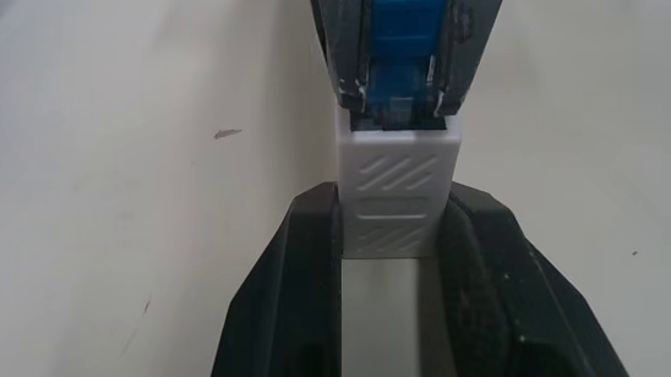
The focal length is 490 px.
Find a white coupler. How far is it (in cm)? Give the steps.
Position in the image: (394, 180)
Opposite edges: (338, 184), (449, 184)
Size in pixels = 449 − 338 = 111 px
Actual size ≈ 1.8 cm
Distance = focal length × actual size / size in pixels = 490 × 1.8 / 111 = 7.9 cm
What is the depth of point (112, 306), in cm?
10.7
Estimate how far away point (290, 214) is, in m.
0.076
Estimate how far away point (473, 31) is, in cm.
6.7
